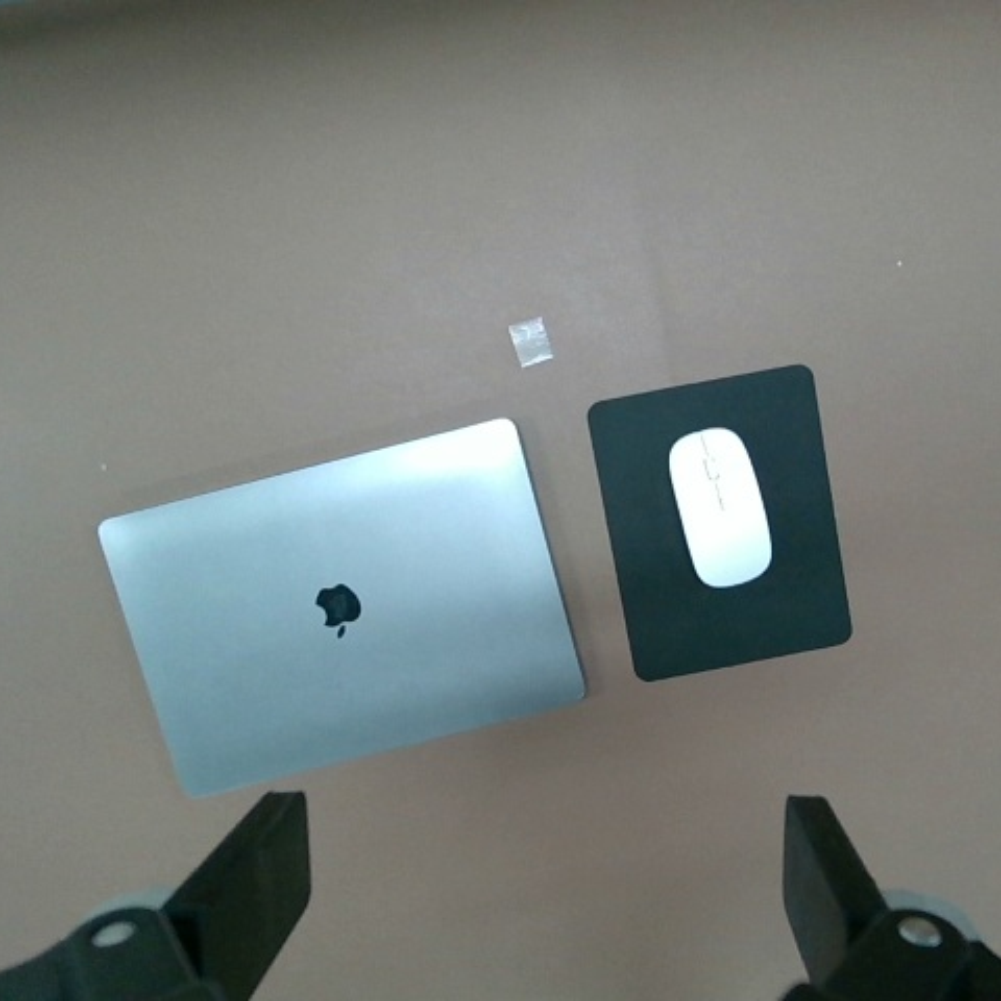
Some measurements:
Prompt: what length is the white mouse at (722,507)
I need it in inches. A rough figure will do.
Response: 5 inches

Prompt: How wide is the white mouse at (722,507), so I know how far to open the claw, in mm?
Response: 59 millimeters

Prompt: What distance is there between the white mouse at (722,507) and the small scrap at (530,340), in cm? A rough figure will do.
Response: 18 centimeters

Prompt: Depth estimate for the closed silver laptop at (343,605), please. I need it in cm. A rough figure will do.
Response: 57 centimeters

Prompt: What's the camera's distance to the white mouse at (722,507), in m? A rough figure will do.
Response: 0.58 meters

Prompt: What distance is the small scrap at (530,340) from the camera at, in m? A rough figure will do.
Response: 0.56 meters

